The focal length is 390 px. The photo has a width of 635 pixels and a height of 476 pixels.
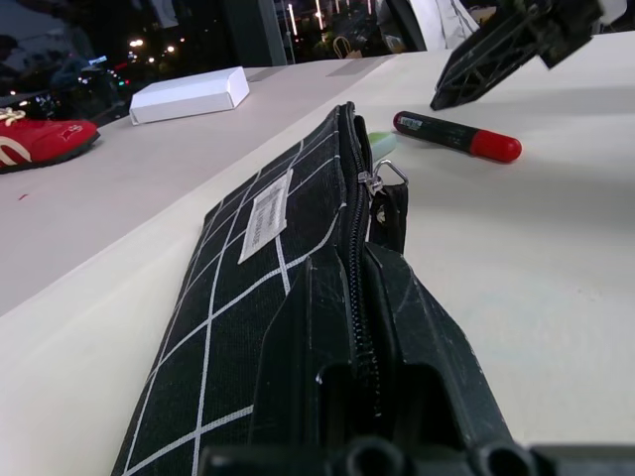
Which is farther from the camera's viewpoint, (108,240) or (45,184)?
(45,184)

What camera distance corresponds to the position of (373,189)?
0.13 meters

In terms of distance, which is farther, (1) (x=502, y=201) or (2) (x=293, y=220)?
(1) (x=502, y=201)

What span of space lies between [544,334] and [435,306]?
114 millimetres

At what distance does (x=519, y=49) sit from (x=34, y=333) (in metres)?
0.34

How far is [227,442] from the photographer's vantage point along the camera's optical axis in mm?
101

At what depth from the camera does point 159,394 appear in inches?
5.85

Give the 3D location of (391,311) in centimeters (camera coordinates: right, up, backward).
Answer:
(1.3, -1.3, -6.8)

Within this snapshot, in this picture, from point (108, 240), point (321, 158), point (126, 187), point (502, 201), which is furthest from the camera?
point (126, 187)

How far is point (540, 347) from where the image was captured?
151mm

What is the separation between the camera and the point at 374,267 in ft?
0.26

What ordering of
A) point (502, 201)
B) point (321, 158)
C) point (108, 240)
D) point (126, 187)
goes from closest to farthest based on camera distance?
point (321, 158) → point (502, 201) → point (108, 240) → point (126, 187)

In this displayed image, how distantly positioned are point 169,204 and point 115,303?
0.13m

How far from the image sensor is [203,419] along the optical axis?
0.390ft

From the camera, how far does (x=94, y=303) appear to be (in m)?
0.24

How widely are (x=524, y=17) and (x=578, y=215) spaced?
0.383 feet

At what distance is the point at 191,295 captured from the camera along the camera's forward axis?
7.41 inches

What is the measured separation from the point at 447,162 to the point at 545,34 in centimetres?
10.1

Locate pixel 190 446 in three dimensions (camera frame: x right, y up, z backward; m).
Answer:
(-0.038, -0.063, -0.116)

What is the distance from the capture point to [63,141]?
1.675ft

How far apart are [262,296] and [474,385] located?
0.09 metres

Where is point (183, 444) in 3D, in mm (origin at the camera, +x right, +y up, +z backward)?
(-41, -64, -119)
